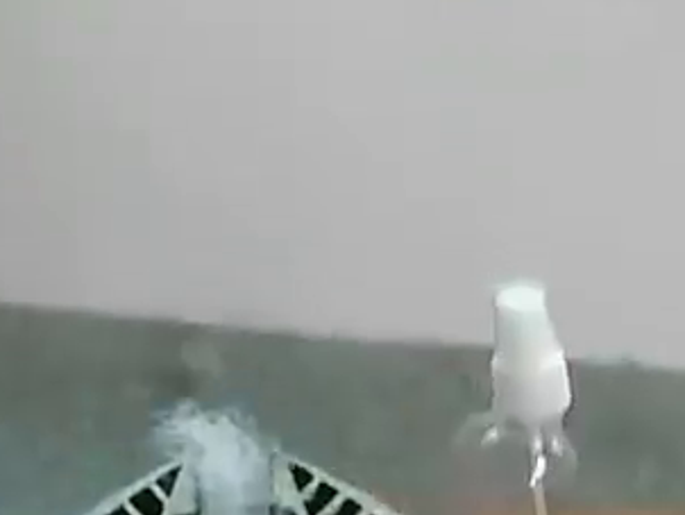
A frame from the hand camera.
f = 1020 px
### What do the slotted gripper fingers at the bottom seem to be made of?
They seem to be made of plastic.

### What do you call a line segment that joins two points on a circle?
It is called a chord.

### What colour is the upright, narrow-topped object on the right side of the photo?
It is white.

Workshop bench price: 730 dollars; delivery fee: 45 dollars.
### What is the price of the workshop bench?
730 dollars

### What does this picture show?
A blurry view shows two slotted gripper fingers at the bottom with a pale, wispy thing between them, and a white, bottle-like shape to the right in front of a grey-green and light grey background.

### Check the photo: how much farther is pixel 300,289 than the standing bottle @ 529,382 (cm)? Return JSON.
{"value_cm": 21.1}

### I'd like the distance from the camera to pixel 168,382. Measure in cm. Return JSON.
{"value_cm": 47.7}

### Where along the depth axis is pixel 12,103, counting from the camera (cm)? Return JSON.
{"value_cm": 47.3}

